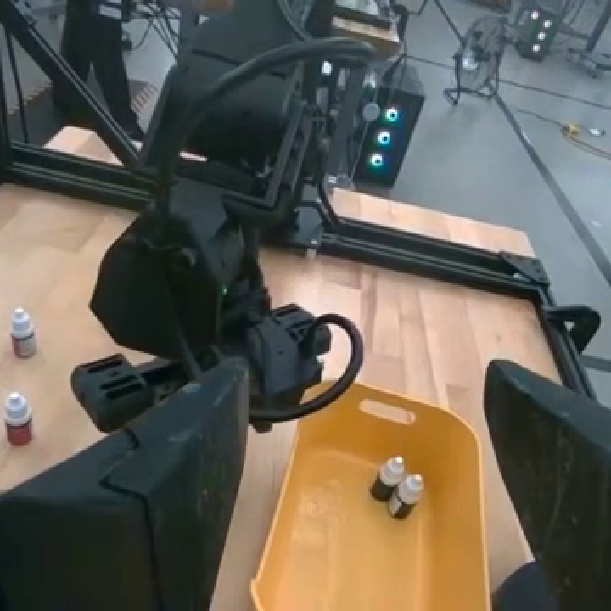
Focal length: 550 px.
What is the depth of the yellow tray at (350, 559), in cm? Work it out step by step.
True size ≈ 15.5 cm
Edge pixels: (280, 497), (482, 497)
Apparent size = 482 - 280 = 202 px
Distance from the camera = focal length × true size / apparent size = 550 × 15.5 / 202 = 42.2 cm
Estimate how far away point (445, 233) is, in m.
0.833
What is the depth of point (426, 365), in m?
0.608
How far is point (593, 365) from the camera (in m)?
2.113
